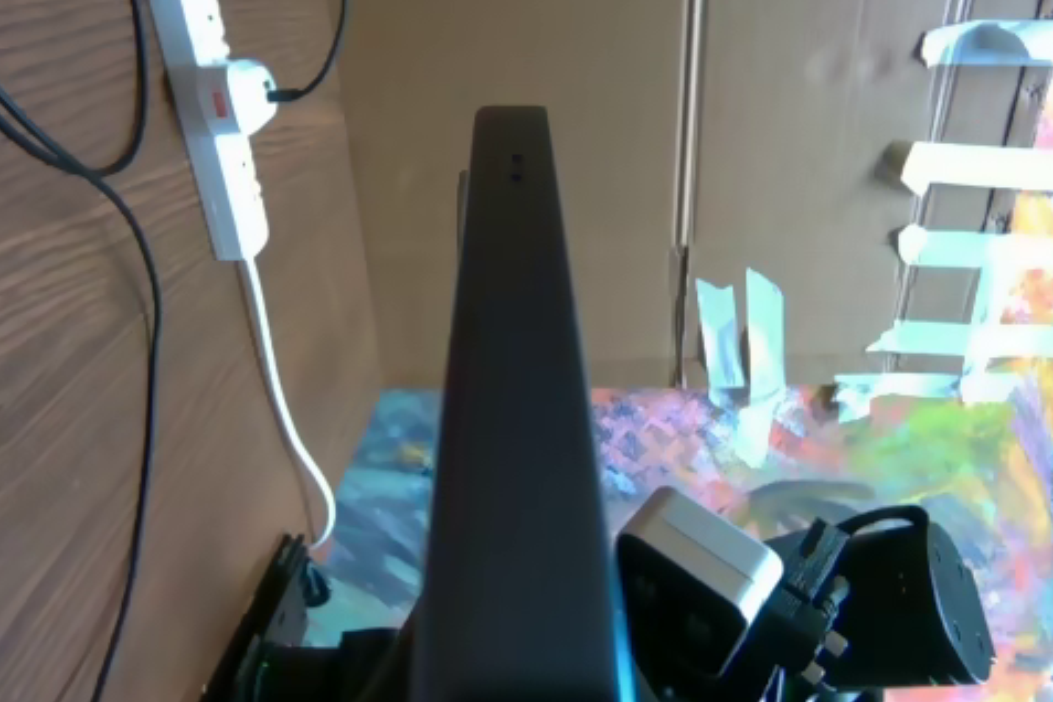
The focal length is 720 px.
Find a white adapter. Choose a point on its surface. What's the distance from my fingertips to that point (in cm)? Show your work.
Where the fingertips would meet: pixel (515, 595), depth ~ 9.5 cm
White adapter: pixel (219, 84), depth ~ 50.3 cm
Forward = object depth - fingertip depth = 50.3 - 9.5 = 40.8 cm
Right of the fingertips ~ -21.3 cm
Down from the fingertips ~ -21.4 cm
Distance = sqrt(forward**2 + right**2 + down**2) = sqrt(40.8**2 + (-21.3)**2 + (-21.4)**2) = 50.8 cm
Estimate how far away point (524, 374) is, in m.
0.087
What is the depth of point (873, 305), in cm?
100.9
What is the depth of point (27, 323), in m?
0.373
